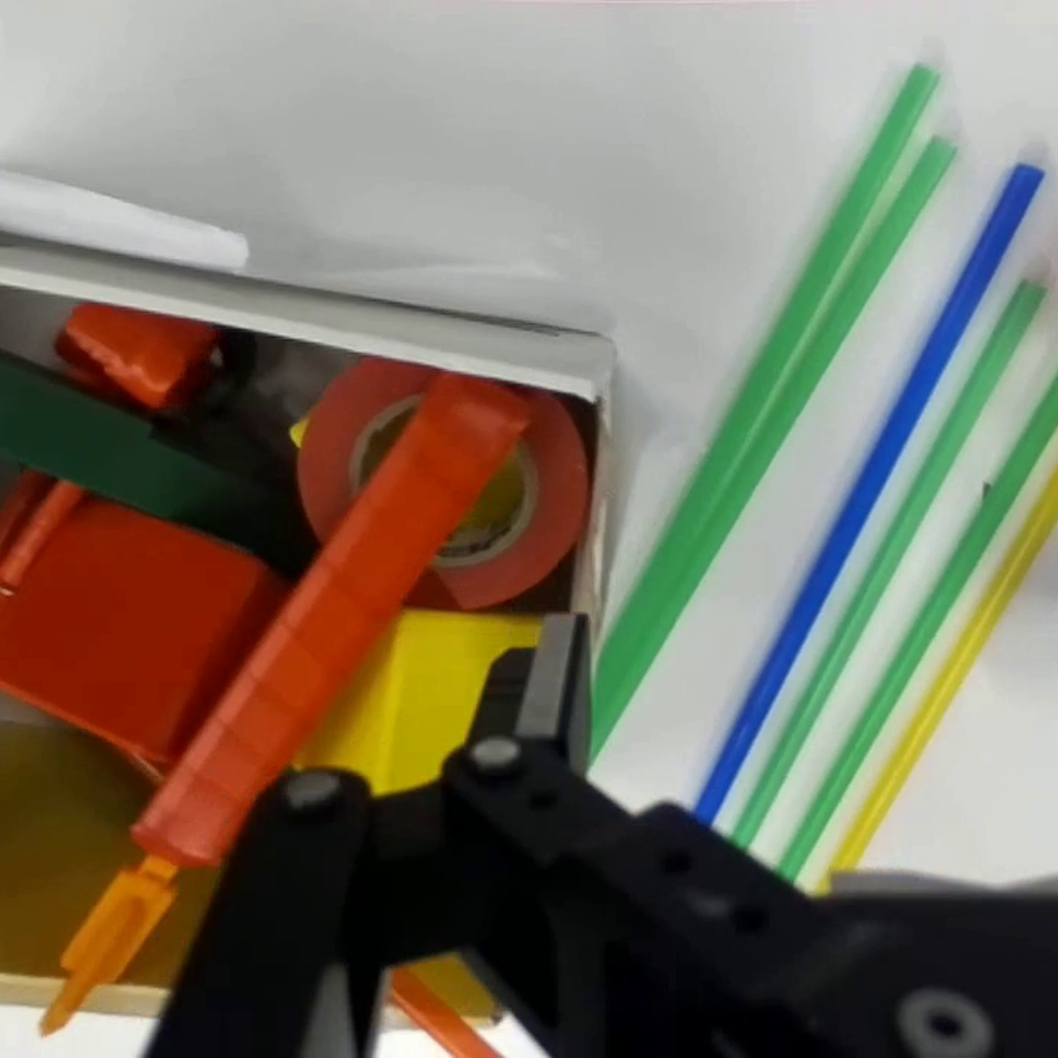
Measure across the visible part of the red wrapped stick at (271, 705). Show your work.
True size ≈ 2.1 cm
Edge pixels: (233, 679), (312, 733)
Apparent size = √((312 - 233)² + (733 - 679)²) = 96 px
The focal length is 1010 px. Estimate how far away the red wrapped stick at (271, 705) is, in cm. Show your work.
Depth = focal length · true size / apparent size = 1010 · 2.1 / 96 = 22.1 cm
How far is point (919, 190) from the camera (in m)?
0.28
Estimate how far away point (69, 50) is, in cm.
25.6
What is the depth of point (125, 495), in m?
0.23
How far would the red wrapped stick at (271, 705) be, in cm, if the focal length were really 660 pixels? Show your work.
Depth = focal length · true size / apparent size = 660 · 2.1 / 96 = 14.4 cm
